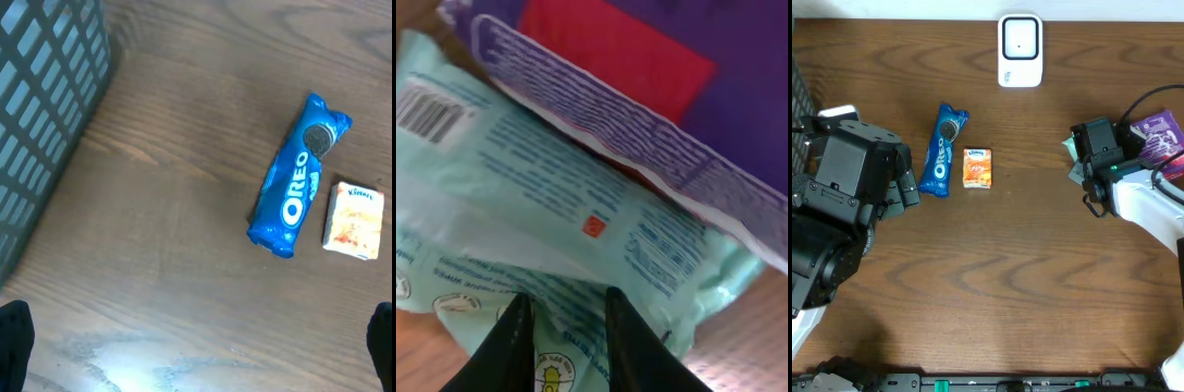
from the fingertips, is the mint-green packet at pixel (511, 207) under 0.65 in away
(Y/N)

N

